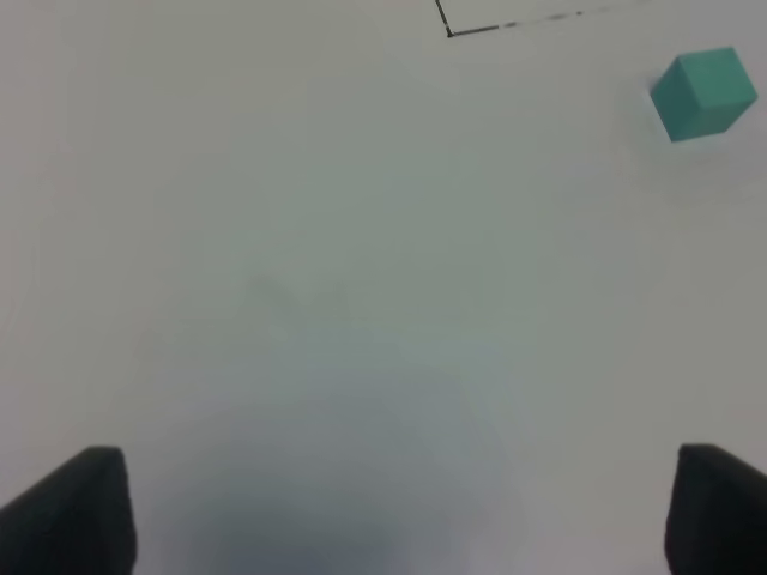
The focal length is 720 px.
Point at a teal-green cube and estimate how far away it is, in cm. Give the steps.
Pixel: (704, 92)
Opposite edges: (685, 54), (721, 132)
Size in pixels = √((721 - 685)² + (132 - 54)²) = 86 px
Real size ≈ 5.6 cm
Distance = focal length × real size / size in pixels = 720 × 5.6 / 86 = 46.9 cm
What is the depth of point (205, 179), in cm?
43.4
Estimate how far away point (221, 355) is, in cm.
39.6
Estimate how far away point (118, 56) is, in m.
0.459
